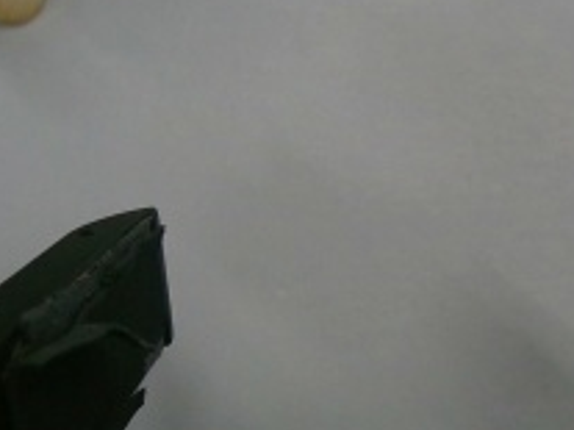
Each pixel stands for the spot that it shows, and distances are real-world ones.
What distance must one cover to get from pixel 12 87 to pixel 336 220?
110 mm

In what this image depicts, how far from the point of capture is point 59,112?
0.622 feet

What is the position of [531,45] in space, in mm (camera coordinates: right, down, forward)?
(70, -49, 163)

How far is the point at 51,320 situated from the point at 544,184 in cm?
12.3

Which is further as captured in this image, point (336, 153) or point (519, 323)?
point (336, 153)

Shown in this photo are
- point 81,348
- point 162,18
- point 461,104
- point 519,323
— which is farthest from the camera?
point 162,18

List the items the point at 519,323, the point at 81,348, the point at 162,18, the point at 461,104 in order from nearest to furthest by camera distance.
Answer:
the point at 81,348
the point at 519,323
the point at 461,104
the point at 162,18

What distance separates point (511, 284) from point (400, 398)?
0.038 m

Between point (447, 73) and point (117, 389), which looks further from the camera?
point (447, 73)

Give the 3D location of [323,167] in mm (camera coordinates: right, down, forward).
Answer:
(10, -13, 164)

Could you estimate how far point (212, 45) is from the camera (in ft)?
0.613

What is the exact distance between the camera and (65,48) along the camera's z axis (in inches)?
7.81

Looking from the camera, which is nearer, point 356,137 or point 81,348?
point 81,348

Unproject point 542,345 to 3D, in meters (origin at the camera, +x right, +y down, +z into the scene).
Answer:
(0.060, 0.031, 0.136)

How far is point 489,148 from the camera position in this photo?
155mm

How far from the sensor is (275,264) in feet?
0.519

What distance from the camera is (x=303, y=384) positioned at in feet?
0.479

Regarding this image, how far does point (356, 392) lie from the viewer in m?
0.142

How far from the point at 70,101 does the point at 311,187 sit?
7.9 cm

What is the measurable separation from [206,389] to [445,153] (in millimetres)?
85

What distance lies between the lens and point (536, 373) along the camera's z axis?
13.4 centimetres

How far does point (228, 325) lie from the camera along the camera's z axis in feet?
0.510

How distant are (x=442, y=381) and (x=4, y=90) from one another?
0.154 m
